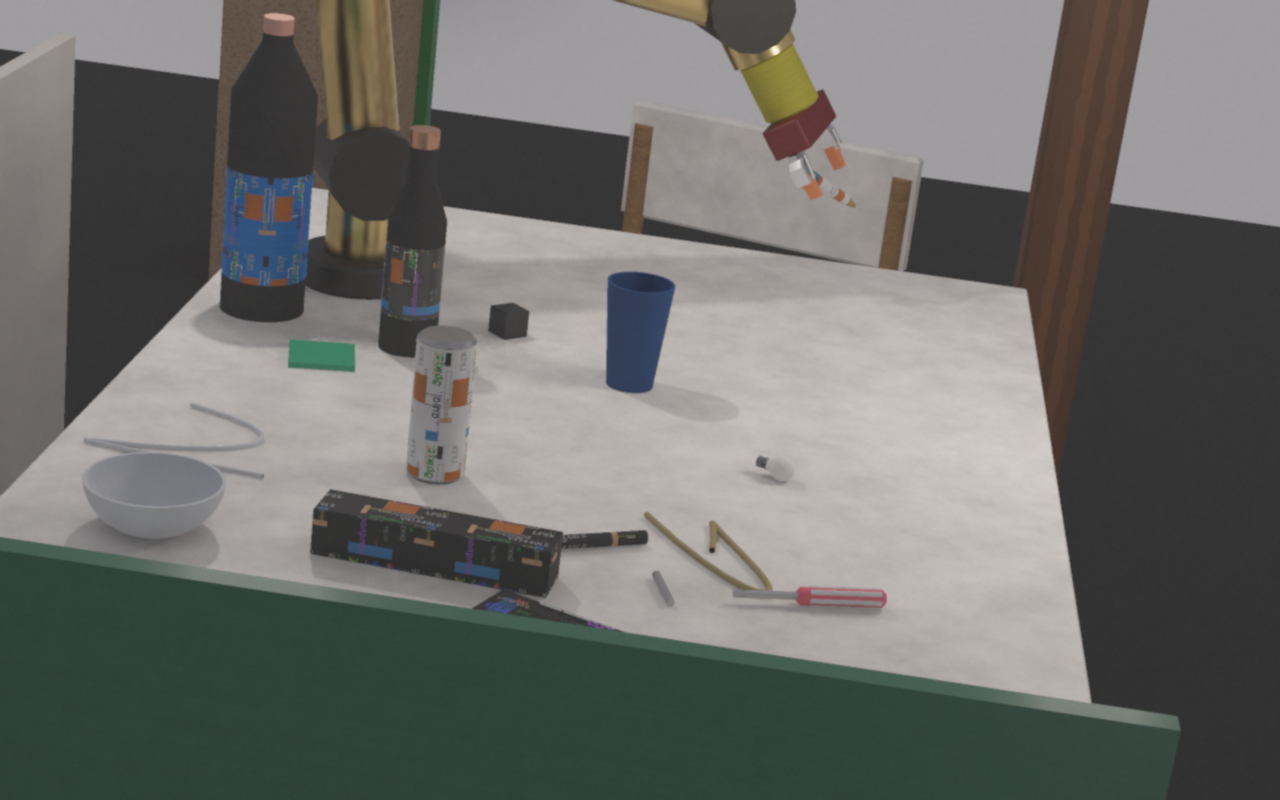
From the camera, how far is the block at column 508, row 321?
A) 2.6 feet
B) 8.0 feet
C) 4.5 feet
B
Please tell me the depth of the spot at column 1089, row 320 as seen from the camera.
A) 28.5 feet
B) 17.8 feet
B
What is the depth value of the bottle at column 414, row 250?
A) 15.3 feet
B) 7.7 feet
B
Tell me how much more distant the spot at column 312, row 349 is than the spot at column 162, row 473.
A) 1.2 feet
B) 0.3 feet
C) 2.6 feet
D) 0.6 feet
A
Camera-to-screwdriver at column 824, row 596 range?
A) 13.2 feet
B) 27.8 feet
C) 58.5 feet
D) 6.3 feet
D
When you look at this photo, can you tell me which of the two, the marker at column 605, row 539 or the spot at column 1023, row 434, is positioned farther away from the camera that took it?
A) the spot at column 1023, row 434
B) the marker at column 605, row 539
A
Can you tell me whether the spot at column 885, row 741 or the spot at column 472, row 439 is closer to the camera?
A) the spot at column 885, row 741
B) the spot at column 472, row 439
A
depth from camera for the spot at column 1239, row 626
A) 12.9 feet
B) 23.6 feet
A
